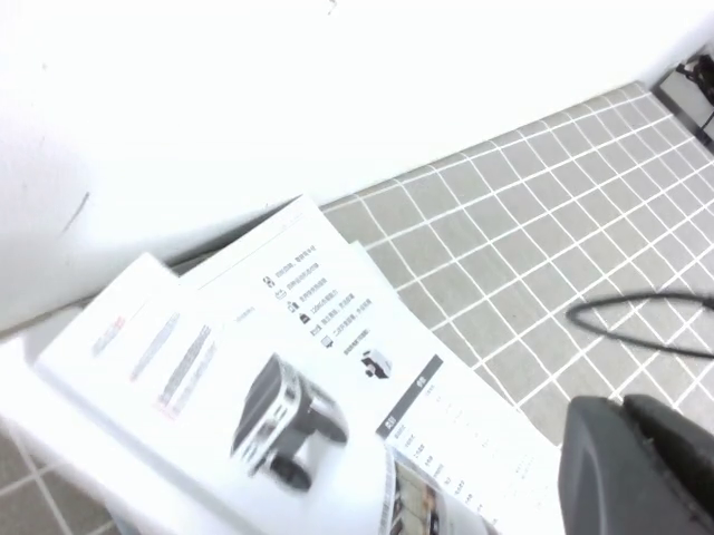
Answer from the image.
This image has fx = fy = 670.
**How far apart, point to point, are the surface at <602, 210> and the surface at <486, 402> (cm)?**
Straight line: 33.6 centimeters.

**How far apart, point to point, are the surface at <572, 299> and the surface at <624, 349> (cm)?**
Straight line: 6.3 centimeters.

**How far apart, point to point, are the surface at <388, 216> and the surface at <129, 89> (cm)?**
Straight line: 34.9 centimeters.

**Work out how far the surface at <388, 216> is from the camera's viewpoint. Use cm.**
Close to 59.5 centimeters.

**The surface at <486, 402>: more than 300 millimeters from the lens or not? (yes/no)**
yes

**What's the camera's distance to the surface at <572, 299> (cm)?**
Around 63.1 centimeters.

